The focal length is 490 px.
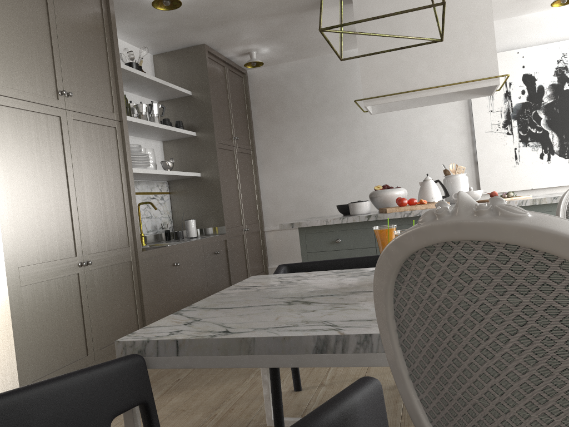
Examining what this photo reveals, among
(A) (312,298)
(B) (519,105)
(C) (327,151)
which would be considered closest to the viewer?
(A) (312,298)

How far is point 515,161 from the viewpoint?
4655 mm

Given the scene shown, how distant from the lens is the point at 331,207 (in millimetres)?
5230

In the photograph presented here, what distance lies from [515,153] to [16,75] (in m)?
4.15

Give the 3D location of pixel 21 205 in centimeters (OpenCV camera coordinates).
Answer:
(-124, -4, 233)

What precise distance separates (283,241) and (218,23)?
238cm

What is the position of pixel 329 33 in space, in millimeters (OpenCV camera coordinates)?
(125, -498, 1365)

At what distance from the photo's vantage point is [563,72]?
177 inches

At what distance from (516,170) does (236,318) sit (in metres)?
4.22

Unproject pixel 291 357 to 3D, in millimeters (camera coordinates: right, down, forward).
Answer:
(14, 284, 973)

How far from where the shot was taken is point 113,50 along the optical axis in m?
3.11

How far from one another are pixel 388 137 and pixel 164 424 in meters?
3.75

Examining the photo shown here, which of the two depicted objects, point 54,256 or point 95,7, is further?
point 95,7

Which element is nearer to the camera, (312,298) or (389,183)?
(312,298)

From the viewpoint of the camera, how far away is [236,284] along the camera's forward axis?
5.72 ft

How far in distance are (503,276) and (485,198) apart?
4674 millimetres

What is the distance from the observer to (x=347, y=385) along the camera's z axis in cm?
223

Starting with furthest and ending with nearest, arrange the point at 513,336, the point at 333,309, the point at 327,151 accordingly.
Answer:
1. the point at 327,151
2. the point at 333,309
3. the point at 513,336

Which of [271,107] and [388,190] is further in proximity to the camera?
[271,107]

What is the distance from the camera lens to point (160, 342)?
1.06 m

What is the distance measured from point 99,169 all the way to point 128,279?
0.70 meters

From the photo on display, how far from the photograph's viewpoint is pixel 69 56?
2.75 metres

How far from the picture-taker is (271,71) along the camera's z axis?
5.35 meters
